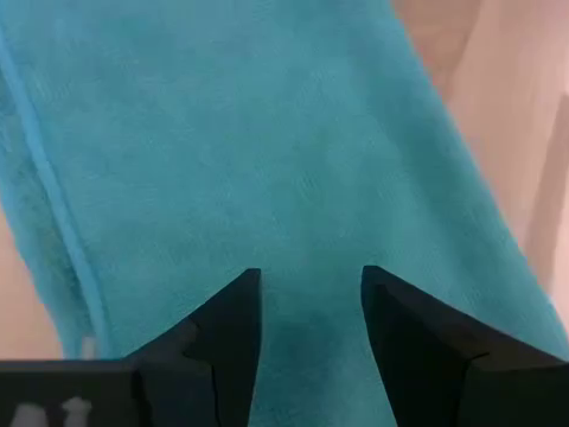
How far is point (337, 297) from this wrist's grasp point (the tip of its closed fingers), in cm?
1.6

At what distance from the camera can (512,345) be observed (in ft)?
0.206

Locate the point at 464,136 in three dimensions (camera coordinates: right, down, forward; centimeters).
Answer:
(6.8, -2.9, 14.6)

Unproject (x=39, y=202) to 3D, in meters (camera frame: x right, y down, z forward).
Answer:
(-0.074, -0.003, 0.114)

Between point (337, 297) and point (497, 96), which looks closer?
point (337, 297)

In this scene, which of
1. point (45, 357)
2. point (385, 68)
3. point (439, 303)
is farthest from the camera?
point (385, 68)

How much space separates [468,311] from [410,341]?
0.060 metres

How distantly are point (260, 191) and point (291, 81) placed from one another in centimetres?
4.2

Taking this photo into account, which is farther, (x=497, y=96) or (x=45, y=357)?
(x=497, y=96)

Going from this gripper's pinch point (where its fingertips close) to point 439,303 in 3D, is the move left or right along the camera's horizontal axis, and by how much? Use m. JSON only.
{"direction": "right", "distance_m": 0.025}

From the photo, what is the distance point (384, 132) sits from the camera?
0.135 meters

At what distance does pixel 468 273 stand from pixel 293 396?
2.71 inches

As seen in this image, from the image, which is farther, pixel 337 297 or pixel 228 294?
pixel 337 297

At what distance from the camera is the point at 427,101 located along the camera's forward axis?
140 millimetres

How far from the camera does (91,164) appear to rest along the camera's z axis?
11.8cm

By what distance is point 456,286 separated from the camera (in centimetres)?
12.6

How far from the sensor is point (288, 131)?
0.131m

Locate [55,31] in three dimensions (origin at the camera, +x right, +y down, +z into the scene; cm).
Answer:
(-7.7, -6.1, 12.6)

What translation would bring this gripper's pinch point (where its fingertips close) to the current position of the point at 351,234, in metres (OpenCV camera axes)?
(0.015, -0.013, 0.017)

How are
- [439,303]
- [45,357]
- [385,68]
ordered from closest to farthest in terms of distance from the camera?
[439,303] < [45,357] < [385,68]

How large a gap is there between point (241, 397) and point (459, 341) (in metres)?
0.042

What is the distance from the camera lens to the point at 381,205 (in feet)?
0.423

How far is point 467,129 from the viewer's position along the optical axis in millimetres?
147

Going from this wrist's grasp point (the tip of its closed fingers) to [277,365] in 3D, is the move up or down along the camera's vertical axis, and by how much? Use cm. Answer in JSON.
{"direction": "down", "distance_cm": 2.5}

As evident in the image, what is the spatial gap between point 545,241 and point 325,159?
8.9 cm

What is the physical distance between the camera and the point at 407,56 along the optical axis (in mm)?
143

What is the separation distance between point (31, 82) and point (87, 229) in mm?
53
